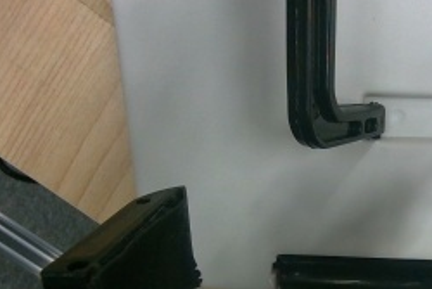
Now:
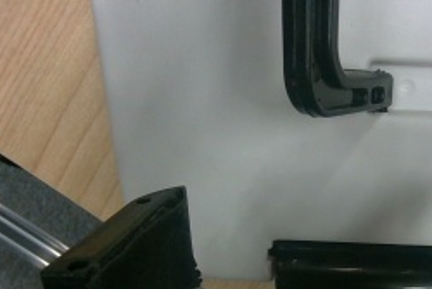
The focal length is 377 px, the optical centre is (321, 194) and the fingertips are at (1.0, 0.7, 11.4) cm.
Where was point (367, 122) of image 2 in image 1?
[362, 148]
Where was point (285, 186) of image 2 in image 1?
[288, 205]
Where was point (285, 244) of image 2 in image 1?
[288, 258]
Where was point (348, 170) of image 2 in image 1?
[345, 191]
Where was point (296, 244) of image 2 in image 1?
[298, 258]
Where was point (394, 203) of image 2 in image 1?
[388, 221]
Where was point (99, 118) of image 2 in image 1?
[118, 142]
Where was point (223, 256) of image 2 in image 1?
[230, 268]
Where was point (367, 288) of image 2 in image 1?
out of view
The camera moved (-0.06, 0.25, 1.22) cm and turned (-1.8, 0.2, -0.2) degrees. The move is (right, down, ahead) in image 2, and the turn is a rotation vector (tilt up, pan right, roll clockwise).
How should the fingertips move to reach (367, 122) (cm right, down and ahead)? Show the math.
Same point in image 1: (362, 148)
Lens distortion: small
Corrected for the turn = (362, 148) rotated by (1.8, -0.2, 0.2) degrees = (361, 136)
Shift in y = 136 - 122 = 14 px
Pixels from centre = 136 - 194 = -58 px
Depth = (focal length * move down - pixels from centre * move ahead) / shift = (377 * 0.25 - (-58) * 1.22) / 14 = (94.25 - (-70.76)) / 14 = 165.01 / 14 = 11.8 cm
Right of the camera = (x - centre x) * depth / focal length = (367 - 321) * 11.8 / 377 = 1.4 cm
Down from the camera = (y - centre y) * depth / focal length = (122 - 194) * 11.8 / 377 = -2.3 cm
From the fingertips = (right, down, depth) - fingertips = (1.4, -2.3, 11.8) - (1.0, 0.7, 11.4) = (0.4, -3.0, 0.4) cm
Is that point where the fingertips would close? no
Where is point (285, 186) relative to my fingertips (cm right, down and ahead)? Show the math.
Same point in image 1: (288, 205)
Lens distortion: small
Corrected for the turn = (288, 205) rotated by (1.8, -0.2, 0.2) degrees = (287, 193)
Shift in y = 193 - 186 = 7 px, too small to triangulate
Depth by eye ≈ 12.4 cm
Right of the camera = (x - centre x) * depth / focal length = (285 - 321) * 12.4 / 377 = -1.2 cm
Down from the camera = (y - centre y) * depth / focal length = (186 - 194) * 12.4 / 377 = -0.3 cm
From the fingertips = (right, down, depth) - fingertips = (-1.2, -0.3, 12.4) - (1.0, 0.7, 11.4) = (-2.2, -1.0, 1.0) cm
Is that point where the fingertips would close? maybe
